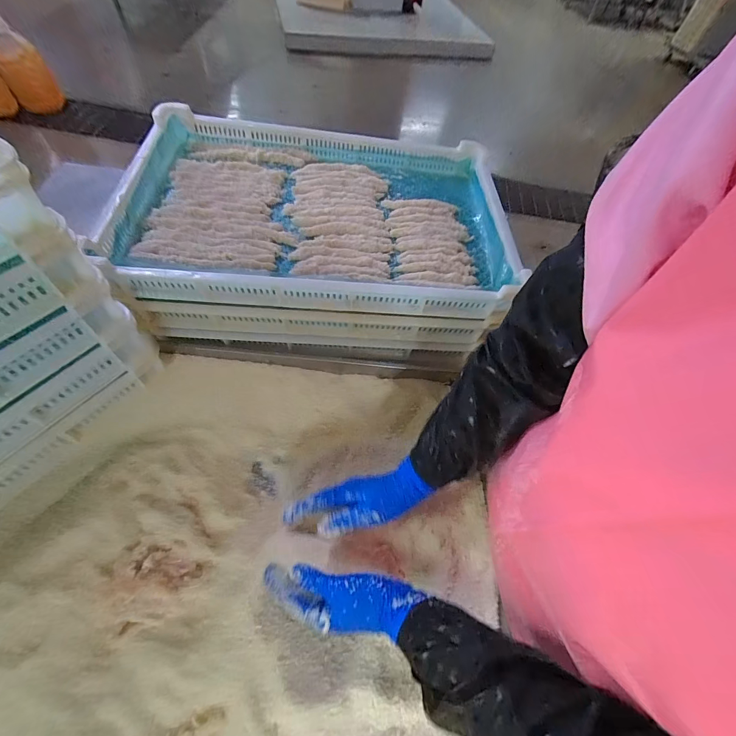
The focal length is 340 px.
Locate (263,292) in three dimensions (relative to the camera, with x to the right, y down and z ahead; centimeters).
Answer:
(-14.3, -10.3, 46.6)

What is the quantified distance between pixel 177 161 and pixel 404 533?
713mm

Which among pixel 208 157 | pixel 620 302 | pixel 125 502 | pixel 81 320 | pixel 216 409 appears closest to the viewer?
pixel 620 302

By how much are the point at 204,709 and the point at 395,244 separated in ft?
2.095

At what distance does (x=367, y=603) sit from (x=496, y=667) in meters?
0.129

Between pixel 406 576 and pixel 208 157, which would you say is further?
pixel 208 157

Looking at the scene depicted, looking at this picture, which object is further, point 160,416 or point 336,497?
point 160,416

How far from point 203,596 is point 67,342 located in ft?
1.101

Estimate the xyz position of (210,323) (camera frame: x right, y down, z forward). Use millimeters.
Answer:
(-235, -67, 509)

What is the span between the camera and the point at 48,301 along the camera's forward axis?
1.076 feet

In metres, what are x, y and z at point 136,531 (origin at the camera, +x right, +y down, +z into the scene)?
(-0.303, 0.214, 0.446)

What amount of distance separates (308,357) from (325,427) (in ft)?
0.393

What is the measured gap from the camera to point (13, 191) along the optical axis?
0.871 feet

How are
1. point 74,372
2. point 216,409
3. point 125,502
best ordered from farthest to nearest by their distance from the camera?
1. point 216,409
2. point 125,502
3. point 74,372

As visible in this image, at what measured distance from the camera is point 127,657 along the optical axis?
1.280ft

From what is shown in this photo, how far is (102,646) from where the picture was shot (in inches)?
15.33

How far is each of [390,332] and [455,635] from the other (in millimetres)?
374

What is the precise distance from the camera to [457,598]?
419 millimetres

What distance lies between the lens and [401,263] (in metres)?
0.523

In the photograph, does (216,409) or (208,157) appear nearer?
(216,409)

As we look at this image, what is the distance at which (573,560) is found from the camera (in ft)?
0.721

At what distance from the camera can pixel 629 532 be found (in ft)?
0.597

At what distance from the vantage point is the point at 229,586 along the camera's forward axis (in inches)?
16.53
